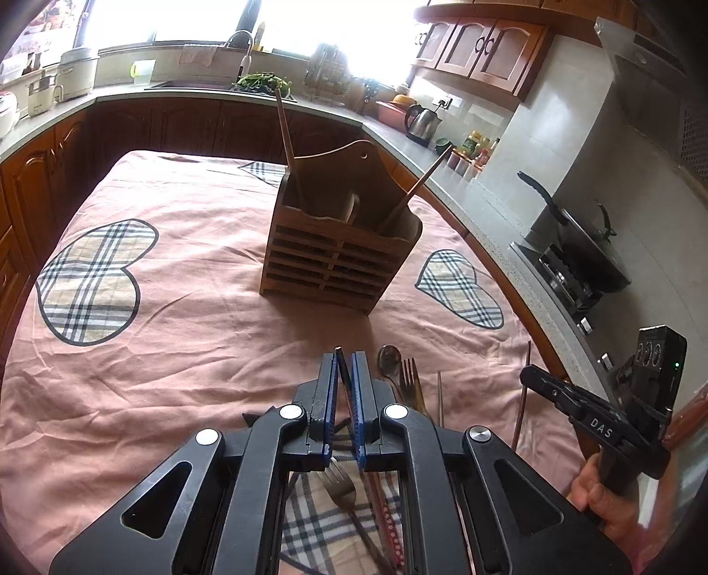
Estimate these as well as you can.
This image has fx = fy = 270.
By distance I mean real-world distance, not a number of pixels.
The distance from point x=500, y=272 to point x=156, y=441 is 27.0 inches.
Of point x=500, y=272 and point x=477, y=91, the lower depth value goes to point x=500, y=272.
Taking point x=260, y=265 as the reference, point x=437, y=76 is farther away by 39.7 inches.
As for point x=232, y=194 and point x=156, y=441, the farther away is point x=232, y=194.
The distance of point x=477, y=91 from point x=260, y=265 is about 59.0 inches.
Between point x=437, y=76 and point x=232, y=194, the distance is 70.6 inches.
In camera coordinates, point x=556, y=319 has a depth of 17.5 inches.
